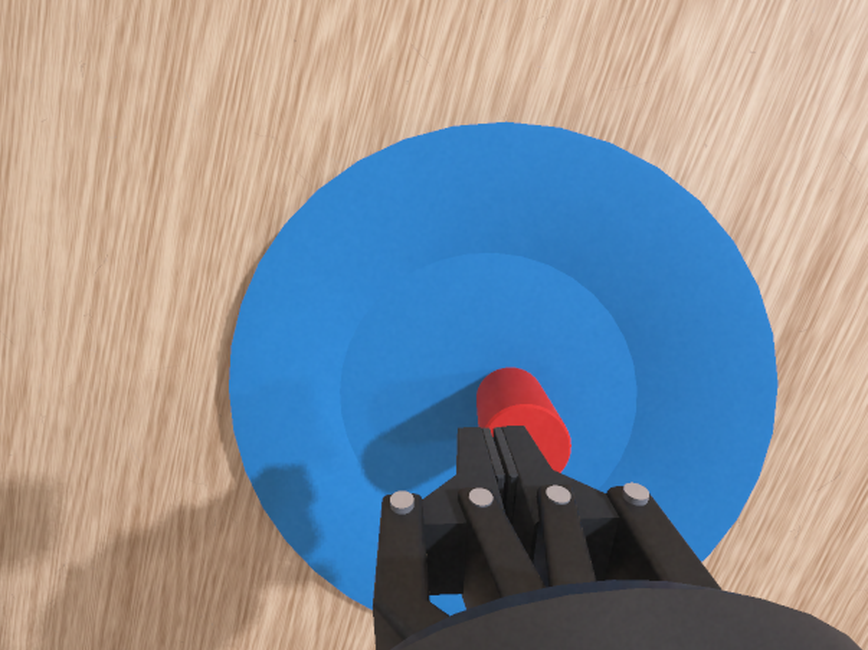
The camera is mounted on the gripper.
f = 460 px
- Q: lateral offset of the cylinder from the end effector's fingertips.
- right by 0.019 m
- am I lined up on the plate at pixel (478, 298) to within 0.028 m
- yes
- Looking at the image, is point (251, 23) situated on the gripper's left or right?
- left
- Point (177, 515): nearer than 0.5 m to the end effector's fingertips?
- yes
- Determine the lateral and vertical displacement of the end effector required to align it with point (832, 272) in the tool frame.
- right by 0.154 m and up by 0.023 m
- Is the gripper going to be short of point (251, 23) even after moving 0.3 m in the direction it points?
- no
